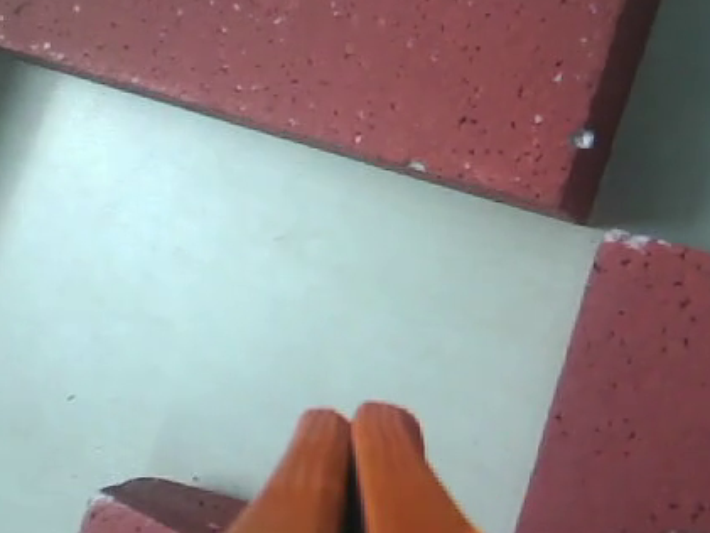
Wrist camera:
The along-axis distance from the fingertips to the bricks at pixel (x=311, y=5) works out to 5.8 in.
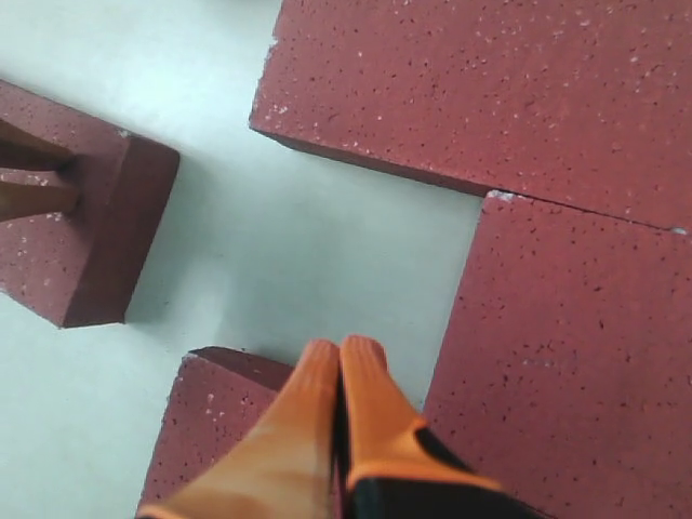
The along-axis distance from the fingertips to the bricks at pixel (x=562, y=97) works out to 4.9 in.
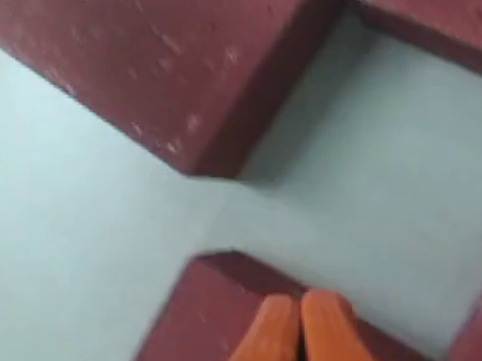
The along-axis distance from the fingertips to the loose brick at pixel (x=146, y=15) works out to 6.1 in.
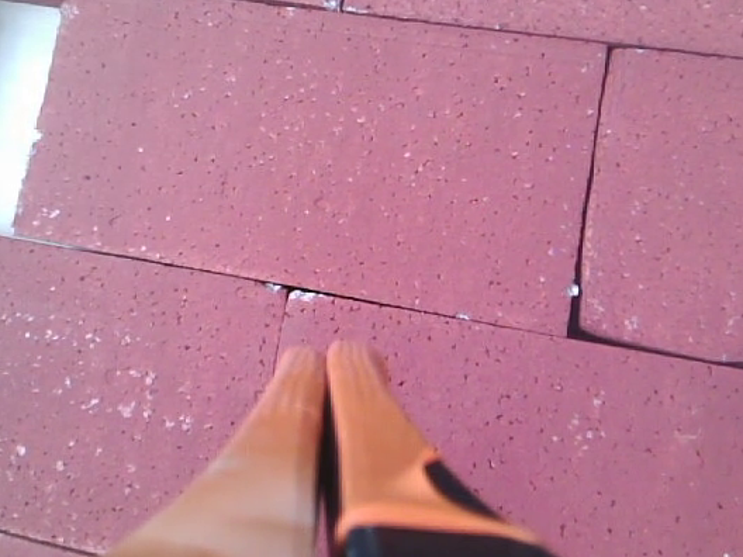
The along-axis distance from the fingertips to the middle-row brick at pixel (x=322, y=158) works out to 7.1 in.
